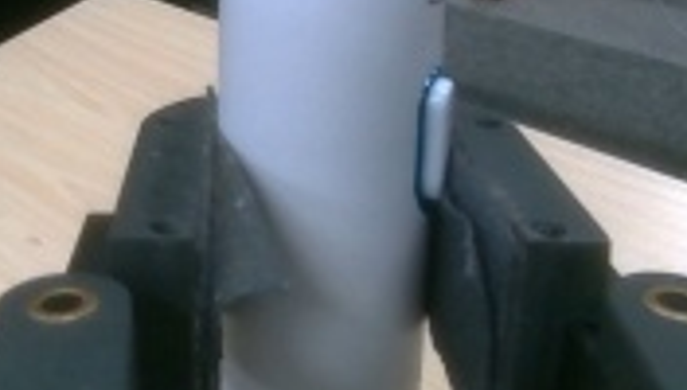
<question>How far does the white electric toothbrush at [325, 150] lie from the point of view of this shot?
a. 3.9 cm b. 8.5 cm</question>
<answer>b</answer>
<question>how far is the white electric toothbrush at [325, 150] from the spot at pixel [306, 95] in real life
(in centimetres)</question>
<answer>0.6 cm</answer>
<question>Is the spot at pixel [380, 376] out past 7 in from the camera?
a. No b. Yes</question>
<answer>a</answer>
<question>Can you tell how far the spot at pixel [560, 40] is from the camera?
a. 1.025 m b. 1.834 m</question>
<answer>b</answer>
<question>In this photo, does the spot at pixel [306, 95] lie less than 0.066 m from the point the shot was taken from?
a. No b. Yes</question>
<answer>a</answer>
